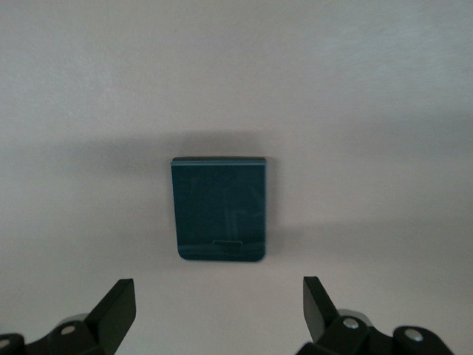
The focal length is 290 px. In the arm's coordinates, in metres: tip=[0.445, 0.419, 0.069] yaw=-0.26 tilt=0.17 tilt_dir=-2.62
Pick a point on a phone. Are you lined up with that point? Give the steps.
Phone: at (220, 208)
Going straight down, the gripper lands at: (231, 241)
Gap right in the picture ≈ -0.008 m
Gap up in the picture ≈ 0.027 m
Picture right, in the arm's axes = (cos(yaw), sin(yaw)) = (cos(-0.26), sin(-0.26)) = (0.966, -0.257)
Picture up, in the arm's axes = (-sin(yaw), cos(yaw)) = (0.257, 0.966)
Move = gap right × picture right + gap up × picture up = -0.008 × (0.966, -0.257) + 0.027 × (0.257, 0.966) = (-0.001, 0.028) m
Goal = tip + move = (0.445, 0.419) + (-0.001, 0.028) = (0.444, 0.447) m
Distance to move = √((-0.001)² + 0.028²) = 0.028 m
Lined up (within 0.02 m)? 0.028 ≥ 0.02, so no
